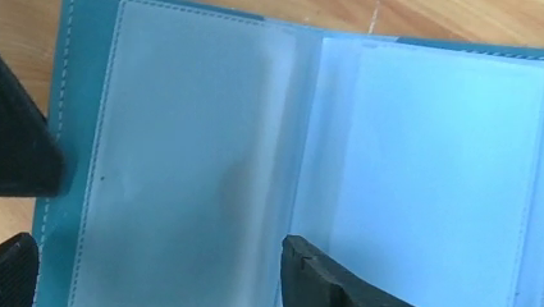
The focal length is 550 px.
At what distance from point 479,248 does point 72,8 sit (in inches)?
5.21

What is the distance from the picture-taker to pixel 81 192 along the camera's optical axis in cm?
15.4

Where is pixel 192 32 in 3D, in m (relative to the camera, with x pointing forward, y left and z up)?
(0.159, 0.023, 0.035)

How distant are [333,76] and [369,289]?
0.079 meters

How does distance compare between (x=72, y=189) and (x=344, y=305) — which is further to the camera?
(x=72, y=189)

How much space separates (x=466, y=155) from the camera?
0.548ft

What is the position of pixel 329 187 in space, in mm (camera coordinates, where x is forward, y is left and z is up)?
(167, -16, -10)

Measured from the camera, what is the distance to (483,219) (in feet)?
0.543

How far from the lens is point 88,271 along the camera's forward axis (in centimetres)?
15.7

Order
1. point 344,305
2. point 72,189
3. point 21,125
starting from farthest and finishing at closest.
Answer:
point 72,189, point 21,125, point 344,305

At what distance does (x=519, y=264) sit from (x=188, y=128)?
0.328 feet

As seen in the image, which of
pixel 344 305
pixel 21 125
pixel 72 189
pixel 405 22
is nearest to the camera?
pixel 344 305

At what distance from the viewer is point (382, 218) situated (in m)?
0.165

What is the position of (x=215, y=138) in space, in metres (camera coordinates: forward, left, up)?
(0.162, 0.017, 0.004)

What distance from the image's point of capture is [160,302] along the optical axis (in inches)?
6.39

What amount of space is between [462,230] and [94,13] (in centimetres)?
12.0

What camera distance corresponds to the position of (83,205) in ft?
0.507

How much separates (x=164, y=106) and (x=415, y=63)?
0.074 m

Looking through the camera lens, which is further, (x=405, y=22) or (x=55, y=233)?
(x=405, y=22)

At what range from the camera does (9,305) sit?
11.4 cm

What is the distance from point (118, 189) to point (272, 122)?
0.049 meters

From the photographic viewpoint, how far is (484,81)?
0.170 metres
